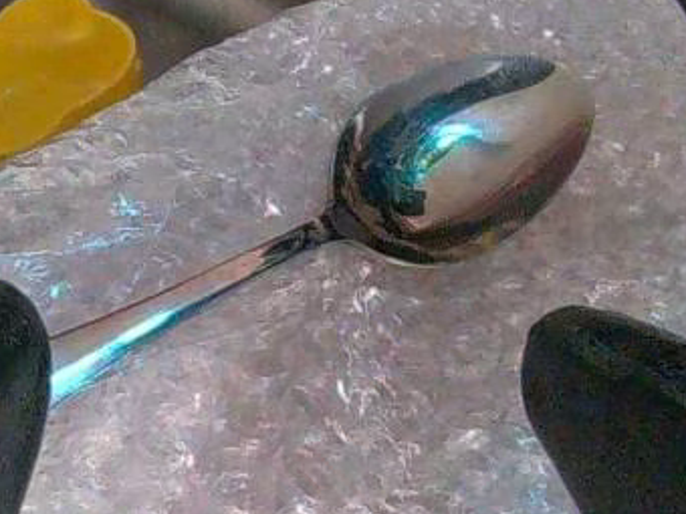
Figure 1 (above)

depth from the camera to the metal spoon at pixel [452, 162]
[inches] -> ~6.6 inches.
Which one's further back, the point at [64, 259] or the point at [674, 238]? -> The point at [674, 238].
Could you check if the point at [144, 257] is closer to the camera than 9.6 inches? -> Yes.
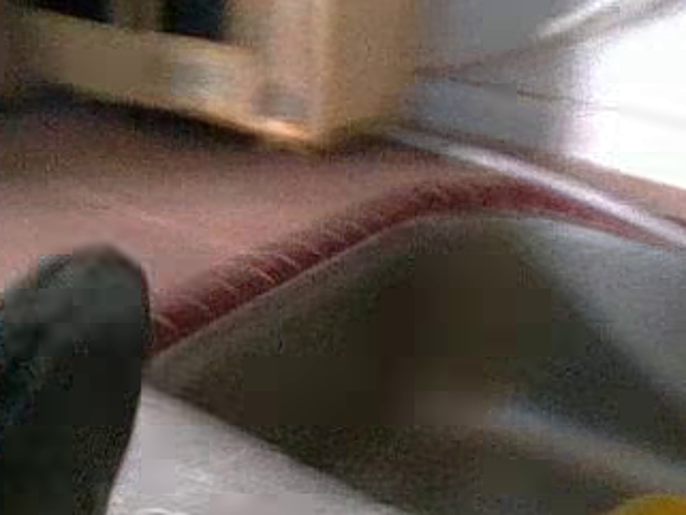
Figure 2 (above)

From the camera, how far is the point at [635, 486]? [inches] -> ~18.6 inches.
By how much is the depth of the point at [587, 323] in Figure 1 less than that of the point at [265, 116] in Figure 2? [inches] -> 14.6 inches.
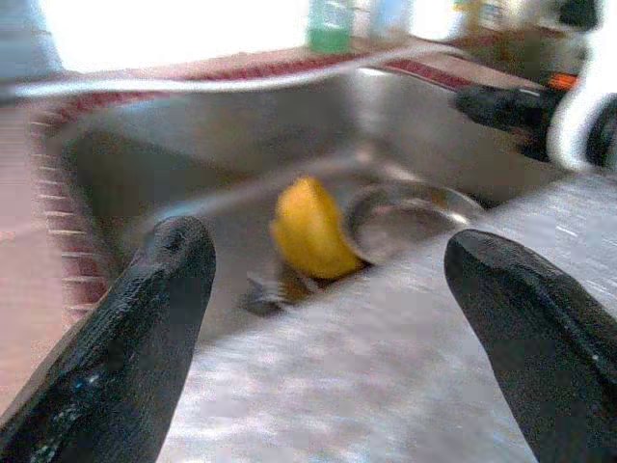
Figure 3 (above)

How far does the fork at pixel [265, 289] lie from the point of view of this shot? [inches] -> ~15.4 inches.
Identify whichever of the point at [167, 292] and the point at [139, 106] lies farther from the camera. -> The point at [139, 106].
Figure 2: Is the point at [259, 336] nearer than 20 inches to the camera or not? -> Yes.
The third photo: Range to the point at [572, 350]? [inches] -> ~2.4 inches.
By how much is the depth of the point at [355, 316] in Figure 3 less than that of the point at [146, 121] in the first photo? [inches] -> 1.0 inches.
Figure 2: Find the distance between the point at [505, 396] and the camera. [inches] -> ~19.9 inches.
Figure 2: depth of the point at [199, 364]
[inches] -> ~13.1 inches.
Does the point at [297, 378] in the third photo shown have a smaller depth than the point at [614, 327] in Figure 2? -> Yes.
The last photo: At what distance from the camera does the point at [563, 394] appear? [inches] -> ~2.5 inches.
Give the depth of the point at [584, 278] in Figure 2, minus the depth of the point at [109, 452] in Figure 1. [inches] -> 14.4 inches.
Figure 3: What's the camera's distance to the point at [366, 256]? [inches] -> ~16.0 inches.
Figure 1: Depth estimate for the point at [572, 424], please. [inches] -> ~3.8 inches.
